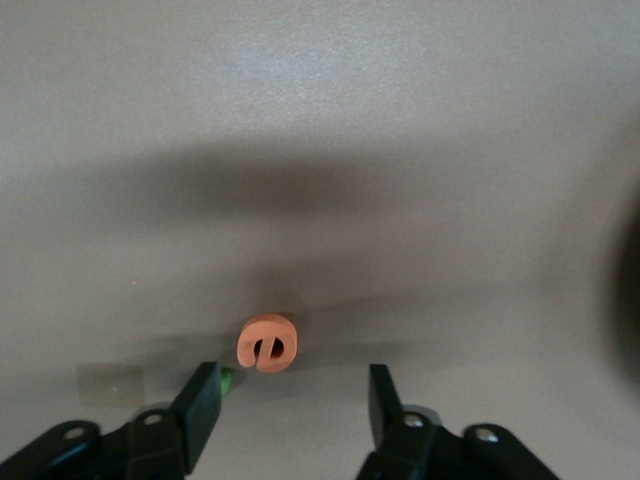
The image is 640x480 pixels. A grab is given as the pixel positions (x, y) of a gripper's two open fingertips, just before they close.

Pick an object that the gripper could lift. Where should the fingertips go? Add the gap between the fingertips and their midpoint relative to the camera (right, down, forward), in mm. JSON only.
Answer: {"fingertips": [[215, 331], [320, 350]], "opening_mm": 47, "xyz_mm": [-24, 44, 171]}

